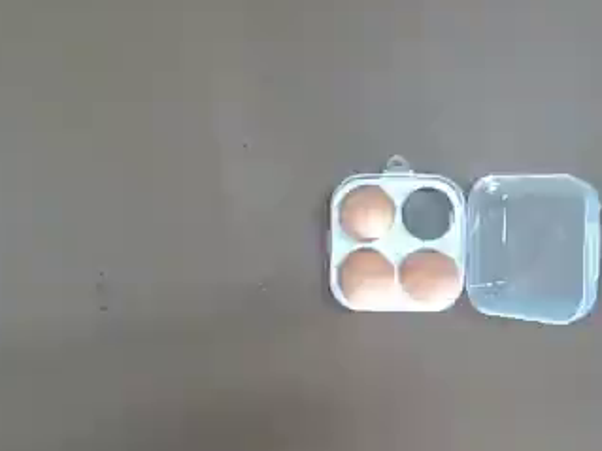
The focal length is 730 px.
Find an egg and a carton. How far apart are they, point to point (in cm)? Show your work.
Egg: pixel (367, 212), depth ≈ 54.6 cm
Carton: pixel (463, 248), depth ≈ 55.6 cm
Difference across the image ≈ 7.8 cm
Depth difference = 55.6 - 54.6 = 1.0 cm
Distance = sqrt(difference across the image^2 + depth difference^2) = sqrt(7.8^2 + 1.0^2) = 7.9 cm
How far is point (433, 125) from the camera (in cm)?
57.4
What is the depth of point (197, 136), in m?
0.574
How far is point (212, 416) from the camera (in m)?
0.589
